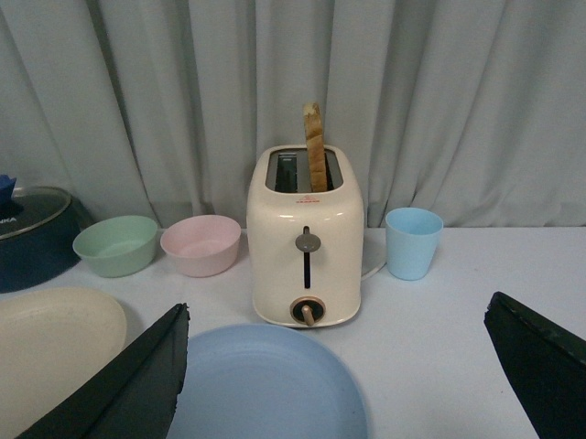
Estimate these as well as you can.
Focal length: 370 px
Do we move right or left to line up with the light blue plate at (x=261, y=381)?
Left

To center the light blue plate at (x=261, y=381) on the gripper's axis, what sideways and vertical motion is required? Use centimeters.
Left by 4 centimeters, down by 26 centimeters

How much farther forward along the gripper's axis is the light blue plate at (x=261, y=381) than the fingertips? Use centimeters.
17 centimeters

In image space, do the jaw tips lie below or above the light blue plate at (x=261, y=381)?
Above

